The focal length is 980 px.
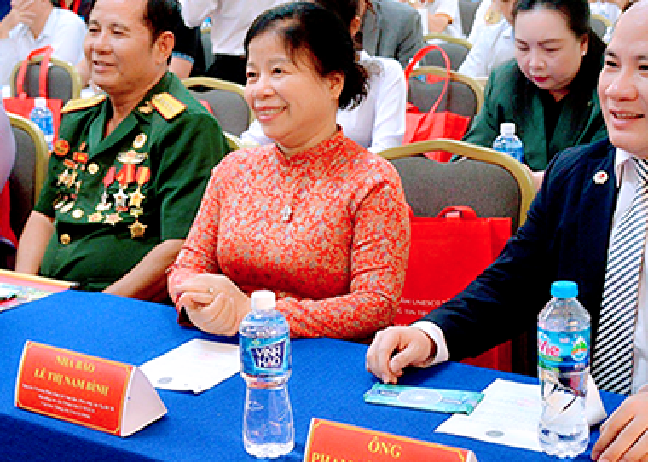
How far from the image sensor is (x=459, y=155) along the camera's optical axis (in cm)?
211

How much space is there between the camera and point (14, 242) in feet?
8.56

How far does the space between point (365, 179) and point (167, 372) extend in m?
0.50

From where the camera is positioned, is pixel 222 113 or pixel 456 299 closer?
pixel 456 299

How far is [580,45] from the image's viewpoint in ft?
8.40

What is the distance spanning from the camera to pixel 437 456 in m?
1.01

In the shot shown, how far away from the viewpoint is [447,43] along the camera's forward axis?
4946mm

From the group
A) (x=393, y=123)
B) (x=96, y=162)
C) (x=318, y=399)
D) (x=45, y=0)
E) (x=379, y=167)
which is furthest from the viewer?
(x=45, y=0)

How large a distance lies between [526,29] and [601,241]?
1171 mm

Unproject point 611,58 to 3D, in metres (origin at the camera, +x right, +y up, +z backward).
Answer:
(0.42, 0.25, -1.42)

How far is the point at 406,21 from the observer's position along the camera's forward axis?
429 cm

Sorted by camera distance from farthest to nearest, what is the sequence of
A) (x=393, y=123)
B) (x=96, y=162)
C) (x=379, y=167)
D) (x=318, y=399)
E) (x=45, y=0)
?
1. (x=45, y=0)
2. (x=393, y=123)
3. (x=96, y=162)
4. (x=379, y=167)
5. (x=318, y=399)

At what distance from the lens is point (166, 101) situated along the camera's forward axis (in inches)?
87.3

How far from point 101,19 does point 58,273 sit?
1.91 feet

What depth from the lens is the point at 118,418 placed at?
126 centimetres

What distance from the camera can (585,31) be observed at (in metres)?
2.57

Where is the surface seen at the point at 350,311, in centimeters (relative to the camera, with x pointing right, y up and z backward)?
(4, -13, -164)

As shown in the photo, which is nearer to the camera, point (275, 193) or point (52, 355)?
point (52, 355)

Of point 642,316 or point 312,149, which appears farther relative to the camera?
point 312,149

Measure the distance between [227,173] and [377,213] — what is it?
34 centimetres

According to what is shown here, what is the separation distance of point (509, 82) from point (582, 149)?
3.90 feet

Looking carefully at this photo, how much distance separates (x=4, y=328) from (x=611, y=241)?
3.35ft

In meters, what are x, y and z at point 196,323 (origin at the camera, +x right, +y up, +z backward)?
(-0.21, -0.15, -1.61)
